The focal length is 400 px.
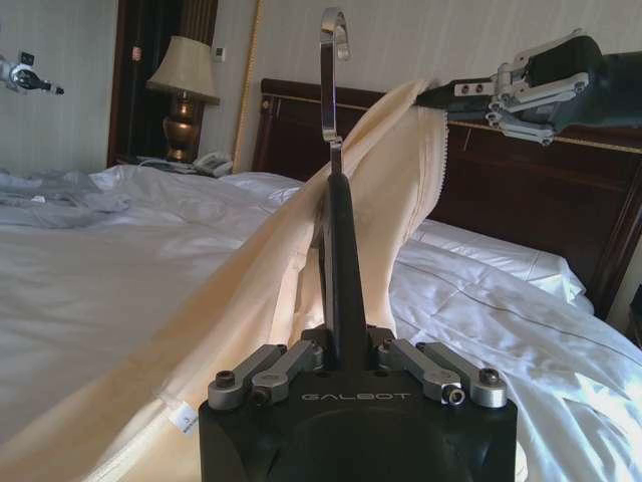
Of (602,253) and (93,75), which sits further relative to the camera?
(93,75)

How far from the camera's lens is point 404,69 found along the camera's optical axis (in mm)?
1893

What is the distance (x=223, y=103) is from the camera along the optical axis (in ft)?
8.427

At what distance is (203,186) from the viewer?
149.5cm

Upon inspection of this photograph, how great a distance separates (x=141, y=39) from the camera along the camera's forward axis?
3.195m

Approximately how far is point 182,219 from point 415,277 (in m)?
0.721

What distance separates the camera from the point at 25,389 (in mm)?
405

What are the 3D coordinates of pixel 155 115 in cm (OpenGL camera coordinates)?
(-144.3, 112.2, -339.1)

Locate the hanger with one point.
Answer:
[328,90]

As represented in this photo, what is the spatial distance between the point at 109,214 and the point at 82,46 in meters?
2.796

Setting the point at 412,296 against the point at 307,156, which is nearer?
the point at 412,296

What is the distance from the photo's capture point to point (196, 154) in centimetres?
266.7

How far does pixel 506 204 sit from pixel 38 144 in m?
3.287

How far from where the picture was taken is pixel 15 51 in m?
2.712

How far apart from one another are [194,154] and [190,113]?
0.868ft

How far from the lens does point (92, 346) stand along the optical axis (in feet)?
1.642

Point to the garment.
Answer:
(292, 291)

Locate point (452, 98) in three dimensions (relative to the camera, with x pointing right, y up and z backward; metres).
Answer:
(0.098, 0.112, -0.299)

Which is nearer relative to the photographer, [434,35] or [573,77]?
[573,77]
